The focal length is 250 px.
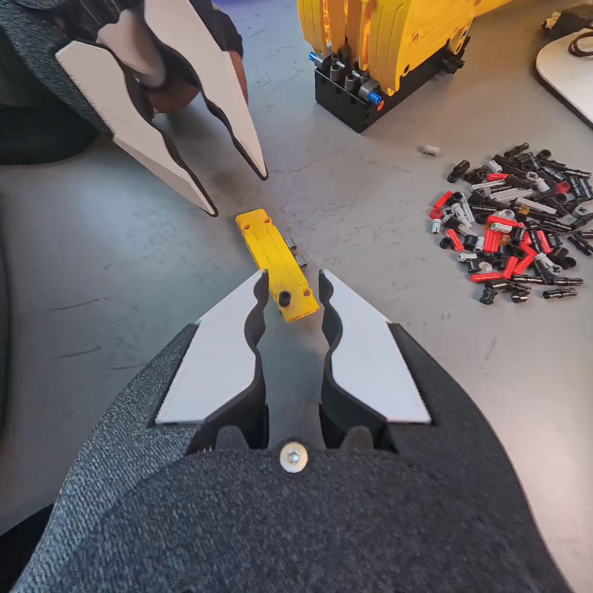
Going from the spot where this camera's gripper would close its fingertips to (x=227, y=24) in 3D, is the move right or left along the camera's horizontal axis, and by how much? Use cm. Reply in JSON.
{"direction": "left", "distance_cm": 4.3}

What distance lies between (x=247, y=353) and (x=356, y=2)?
223mm

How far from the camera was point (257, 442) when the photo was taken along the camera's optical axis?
0.487 ft

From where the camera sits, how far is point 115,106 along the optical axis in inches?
5.30

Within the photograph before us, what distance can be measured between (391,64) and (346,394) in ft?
0.637

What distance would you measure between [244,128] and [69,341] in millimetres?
191

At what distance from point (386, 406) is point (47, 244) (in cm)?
28.0

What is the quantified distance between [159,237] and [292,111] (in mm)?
159

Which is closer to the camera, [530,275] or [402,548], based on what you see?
[402,548]

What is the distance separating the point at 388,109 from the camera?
0.669ft

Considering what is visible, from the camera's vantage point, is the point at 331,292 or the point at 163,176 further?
the point at 163,176

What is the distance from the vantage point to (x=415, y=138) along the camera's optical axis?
0.652 feet

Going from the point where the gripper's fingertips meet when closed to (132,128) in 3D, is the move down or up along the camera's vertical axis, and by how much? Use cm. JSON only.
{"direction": "up", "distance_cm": 7.9}

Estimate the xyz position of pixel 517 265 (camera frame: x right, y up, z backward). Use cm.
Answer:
(14.1, 2.0, -15.9)

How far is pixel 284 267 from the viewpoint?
0.545ft

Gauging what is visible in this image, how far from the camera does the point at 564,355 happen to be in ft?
0.476

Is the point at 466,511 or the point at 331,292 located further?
the point at 331,292

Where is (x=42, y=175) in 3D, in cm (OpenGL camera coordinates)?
(-23.4, 11.1, -22.9)

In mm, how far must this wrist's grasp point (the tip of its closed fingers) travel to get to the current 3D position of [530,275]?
146

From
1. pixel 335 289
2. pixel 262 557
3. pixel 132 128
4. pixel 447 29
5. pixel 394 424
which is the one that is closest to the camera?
pixel 262 557

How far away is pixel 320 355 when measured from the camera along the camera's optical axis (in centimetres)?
16.0

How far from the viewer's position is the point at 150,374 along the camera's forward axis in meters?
0.074

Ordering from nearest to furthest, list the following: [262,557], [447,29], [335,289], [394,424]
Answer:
1. [262,557]
2. [394,424]
3. [335,289]
4. [447,29]

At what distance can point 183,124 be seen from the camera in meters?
0.229

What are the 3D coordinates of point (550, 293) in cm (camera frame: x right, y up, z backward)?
(15.3, 0.2, -15.0)

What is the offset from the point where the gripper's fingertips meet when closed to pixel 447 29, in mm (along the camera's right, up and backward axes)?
(102, 167, -16)
